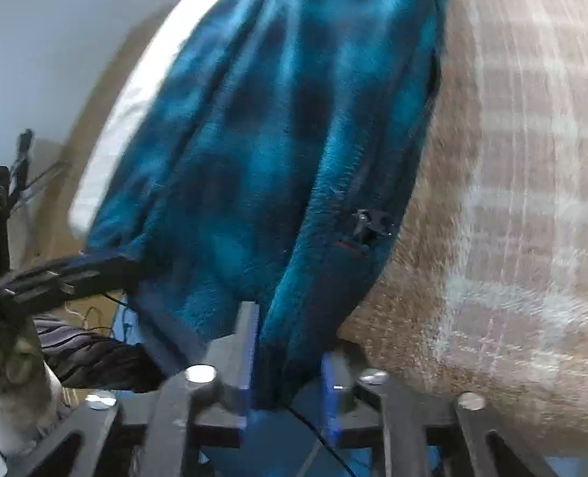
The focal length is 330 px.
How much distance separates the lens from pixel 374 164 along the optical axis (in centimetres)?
10.1

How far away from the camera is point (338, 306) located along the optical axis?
3.87 inches

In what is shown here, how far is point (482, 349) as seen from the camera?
109mm

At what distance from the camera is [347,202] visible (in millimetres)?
97

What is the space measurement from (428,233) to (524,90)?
0.087 meters

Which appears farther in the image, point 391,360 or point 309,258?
point 391,360

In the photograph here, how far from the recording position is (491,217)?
4.70 inches

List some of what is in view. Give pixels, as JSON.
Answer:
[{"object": "bed", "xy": [569, 156]}]

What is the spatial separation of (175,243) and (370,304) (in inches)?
3.67

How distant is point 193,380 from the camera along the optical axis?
2.76 inches

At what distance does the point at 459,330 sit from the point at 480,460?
7.7 cm

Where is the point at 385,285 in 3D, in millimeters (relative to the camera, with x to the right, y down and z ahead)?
(41, 21, 142)

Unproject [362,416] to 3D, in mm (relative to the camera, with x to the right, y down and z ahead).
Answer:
(16, 41, 66)

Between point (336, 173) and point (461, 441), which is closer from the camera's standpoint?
point (461, 441)

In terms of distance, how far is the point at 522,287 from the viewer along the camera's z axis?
0.105 metres

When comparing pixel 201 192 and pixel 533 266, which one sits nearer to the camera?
pixel 533 266

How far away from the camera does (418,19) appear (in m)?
0.108

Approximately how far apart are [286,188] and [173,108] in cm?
10.6
